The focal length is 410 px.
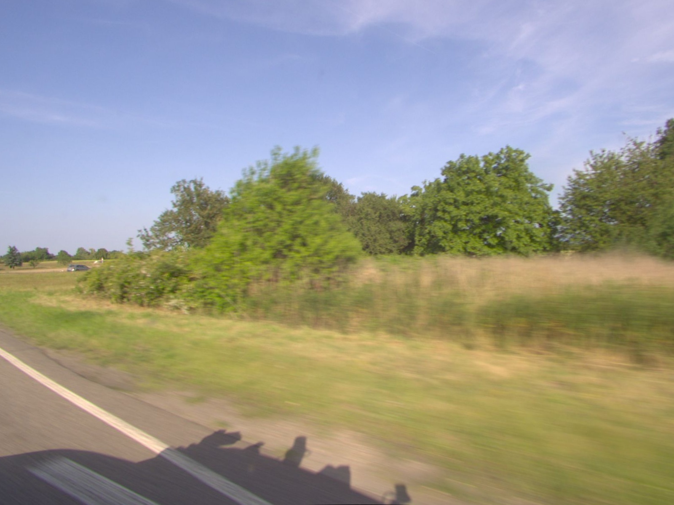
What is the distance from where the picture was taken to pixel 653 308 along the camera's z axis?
230 inches

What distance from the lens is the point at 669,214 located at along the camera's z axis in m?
24.1

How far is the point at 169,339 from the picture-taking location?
310 inches

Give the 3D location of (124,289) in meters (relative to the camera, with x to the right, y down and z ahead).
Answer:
(-7.83, 1.31, 15.66)

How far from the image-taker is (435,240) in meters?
38.8

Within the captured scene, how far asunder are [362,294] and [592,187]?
91.8ft

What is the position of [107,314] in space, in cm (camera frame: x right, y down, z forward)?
(-617, 162, 1147)

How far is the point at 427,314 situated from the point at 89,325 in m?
7.30

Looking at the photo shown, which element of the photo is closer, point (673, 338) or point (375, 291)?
point (673, 338)

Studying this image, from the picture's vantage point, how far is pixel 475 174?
39.4 metres

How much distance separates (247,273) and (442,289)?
522cm

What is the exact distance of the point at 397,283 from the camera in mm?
10181

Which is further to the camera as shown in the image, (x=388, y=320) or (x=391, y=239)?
(x=391, y=239)

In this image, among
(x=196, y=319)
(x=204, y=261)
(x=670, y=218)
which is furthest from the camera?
(x=670, y=218)

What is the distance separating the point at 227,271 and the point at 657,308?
993 centimetres

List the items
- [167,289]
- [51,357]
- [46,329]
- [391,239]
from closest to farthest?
[51,357] → [46,329] → [167,289] → [391,239]

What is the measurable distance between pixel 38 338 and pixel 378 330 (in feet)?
22.7

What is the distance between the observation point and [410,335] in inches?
312

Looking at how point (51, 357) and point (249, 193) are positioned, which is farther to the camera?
point (249, 193)

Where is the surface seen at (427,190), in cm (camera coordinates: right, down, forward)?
(1021, -672, 4603)

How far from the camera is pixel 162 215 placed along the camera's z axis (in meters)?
26.4

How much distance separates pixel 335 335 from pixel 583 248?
32079mm

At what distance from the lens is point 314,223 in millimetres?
12346
